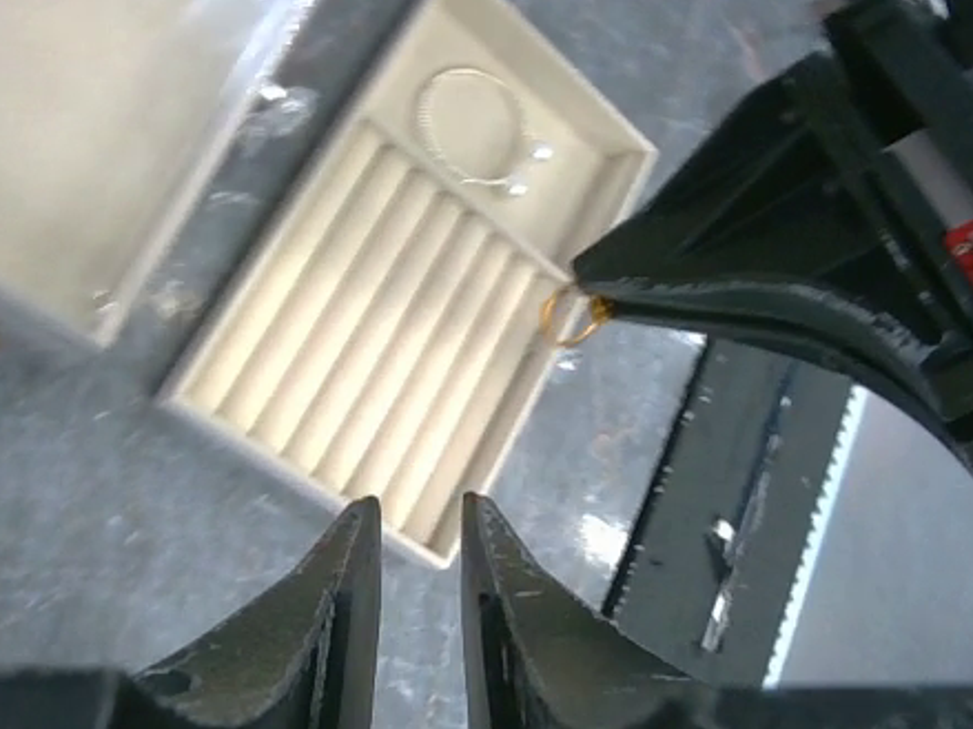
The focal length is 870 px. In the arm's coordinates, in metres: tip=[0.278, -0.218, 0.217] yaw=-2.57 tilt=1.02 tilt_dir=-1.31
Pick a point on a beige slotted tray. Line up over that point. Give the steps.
Beige slotted tray: pixel (377, 357)
Where the gripper would land: (183, 483)
Error right in the picture: about 0.077 m
Error up in the picture: about 0.051 m
Picture right, in the arm's axes = (cos(yaw), sin(yaw)) = (cos(-2.57), sin(-2.57)) = (-0.841, -0.541)
Picture up, in the arm's axes = (-sin(yaw), cos(yaw)) = (0.541, -0.841)
Move = error right * picture right + error up * picture up = 0.077 * (-0.841, -0.541) + 0.051 * (0.541, -0.841) = (-0.037, -0.085) m
Goal = tip + move = (0.278, -0.218) + (-0.037, -0.085) = (0.241, -0.303) m
Distance to move = sqrt((-0.037)^2 + (-0.085)^2) = 0.093 m
Lined up to begin with (within 0.02 m)? 0.093 >= 0.02, so no
